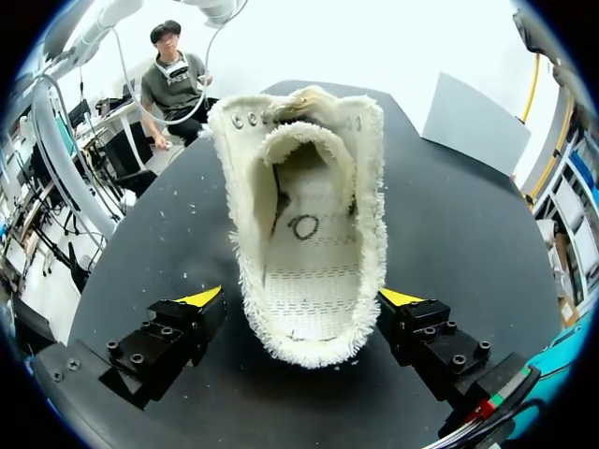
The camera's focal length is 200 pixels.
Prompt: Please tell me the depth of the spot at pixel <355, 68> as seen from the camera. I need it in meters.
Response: 1.081 m

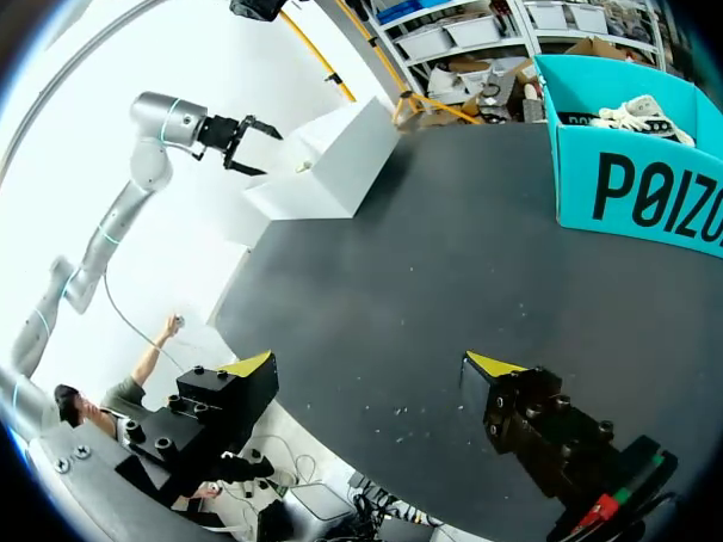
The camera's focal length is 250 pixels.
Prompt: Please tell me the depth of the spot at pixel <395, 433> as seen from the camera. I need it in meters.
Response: 0.253 m

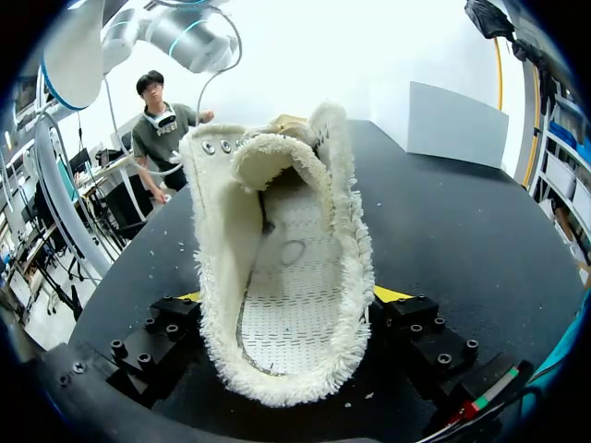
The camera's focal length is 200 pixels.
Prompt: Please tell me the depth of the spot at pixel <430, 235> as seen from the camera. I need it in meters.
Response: 0.144 m

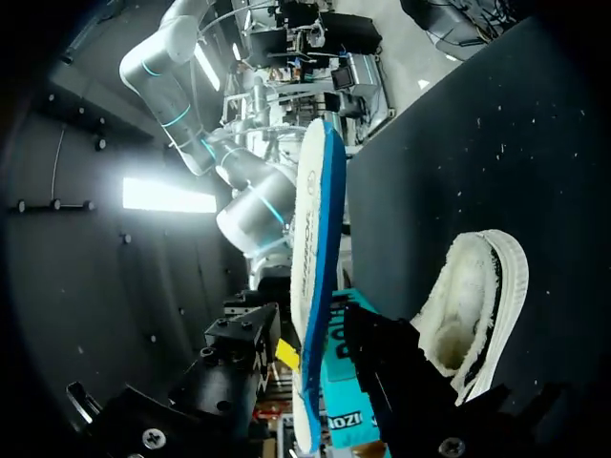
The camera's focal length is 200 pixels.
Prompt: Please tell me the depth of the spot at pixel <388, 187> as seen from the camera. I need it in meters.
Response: 0.350 m

